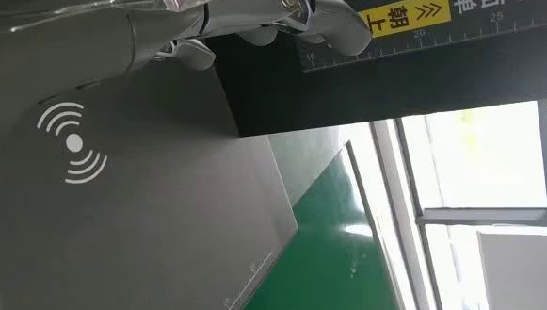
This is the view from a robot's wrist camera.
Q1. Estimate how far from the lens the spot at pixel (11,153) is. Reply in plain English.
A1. It's 0.213 m away.

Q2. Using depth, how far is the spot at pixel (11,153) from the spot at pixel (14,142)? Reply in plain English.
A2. Approximately 0.006 m.

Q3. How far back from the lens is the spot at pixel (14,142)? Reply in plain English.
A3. About 0.215 m.

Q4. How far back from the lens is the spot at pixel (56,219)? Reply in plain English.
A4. Approximately 0.231 m.

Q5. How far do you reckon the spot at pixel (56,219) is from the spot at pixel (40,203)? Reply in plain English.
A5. Best guess: 0.013 m.

